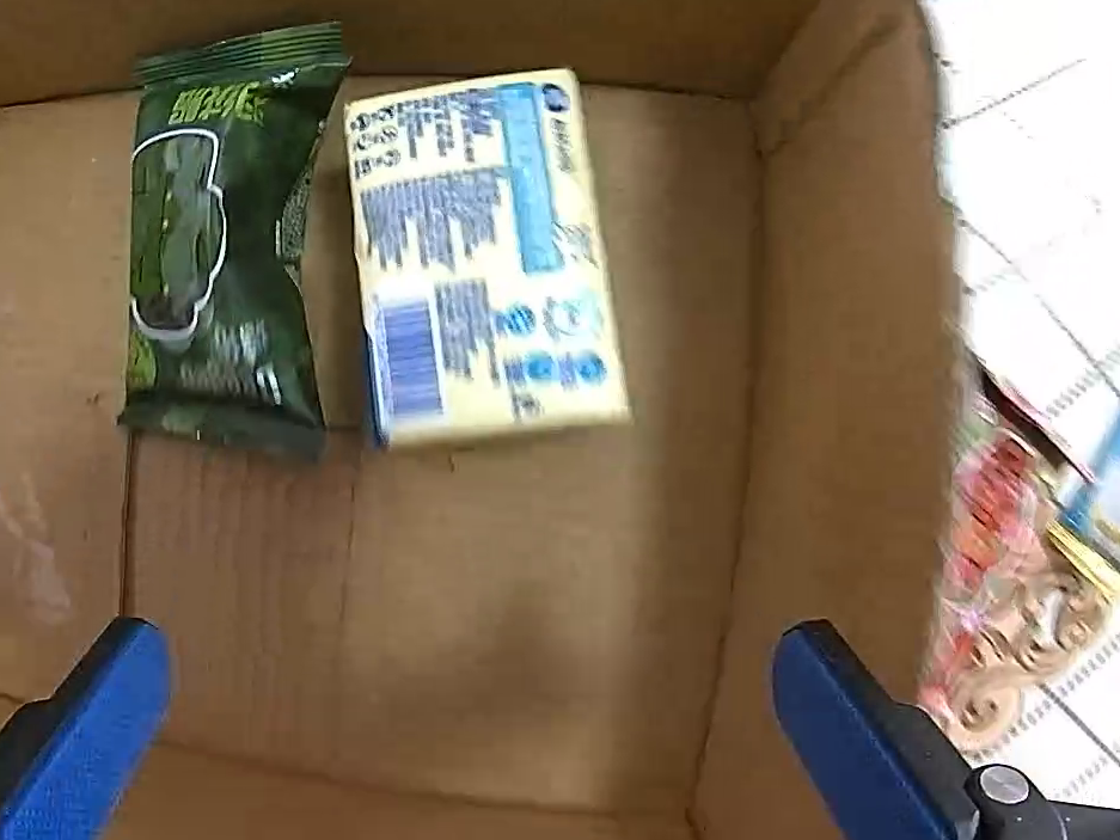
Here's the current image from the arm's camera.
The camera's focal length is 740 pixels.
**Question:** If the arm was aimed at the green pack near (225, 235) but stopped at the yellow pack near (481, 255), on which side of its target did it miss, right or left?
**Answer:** right

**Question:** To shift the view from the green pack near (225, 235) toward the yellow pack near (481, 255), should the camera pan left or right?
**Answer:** right

